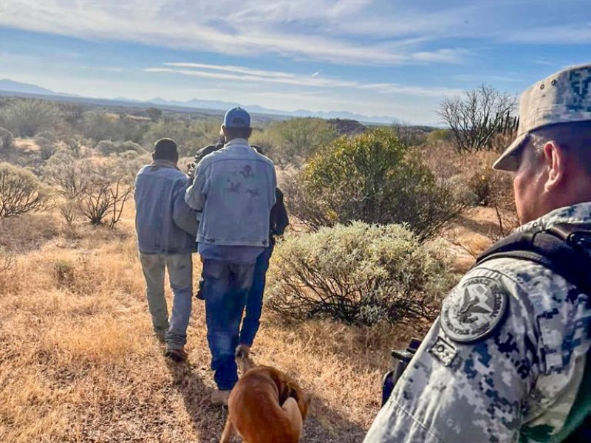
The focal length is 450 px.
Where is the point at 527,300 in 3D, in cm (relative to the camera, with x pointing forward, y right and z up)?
(80, 41, -14)

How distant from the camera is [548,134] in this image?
95cm

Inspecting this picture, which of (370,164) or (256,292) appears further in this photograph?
(370,164)

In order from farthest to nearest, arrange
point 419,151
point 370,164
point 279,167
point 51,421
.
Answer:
1. point 279,167
2. point 419,151
3. point 370,164
4. point 51,421

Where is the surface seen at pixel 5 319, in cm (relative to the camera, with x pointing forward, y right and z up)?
(468, -299, -101)

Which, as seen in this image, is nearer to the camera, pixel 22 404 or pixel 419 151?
pixel 22 404

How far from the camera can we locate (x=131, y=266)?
6934 millimetres

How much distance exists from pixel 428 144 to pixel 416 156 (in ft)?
30.8

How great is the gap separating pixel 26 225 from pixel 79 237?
1275 millimetres

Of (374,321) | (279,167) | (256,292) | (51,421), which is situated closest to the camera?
(51,421)

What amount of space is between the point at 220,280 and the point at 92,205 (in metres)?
8.32

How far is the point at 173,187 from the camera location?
12.5 feet

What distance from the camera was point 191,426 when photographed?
3170 mm

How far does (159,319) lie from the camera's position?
4363 mm

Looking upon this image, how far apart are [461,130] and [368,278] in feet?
65.4

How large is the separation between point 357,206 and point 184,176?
12.7ft

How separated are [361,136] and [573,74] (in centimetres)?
707

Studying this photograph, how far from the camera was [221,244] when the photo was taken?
3.10 meters

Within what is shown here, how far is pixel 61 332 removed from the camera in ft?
14.2

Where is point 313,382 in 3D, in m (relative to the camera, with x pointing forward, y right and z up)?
(3.79, 0.15, -1.35)

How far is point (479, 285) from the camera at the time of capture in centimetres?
85

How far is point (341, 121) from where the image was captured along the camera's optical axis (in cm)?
4712

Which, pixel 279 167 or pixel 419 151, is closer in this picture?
pixel 419 151
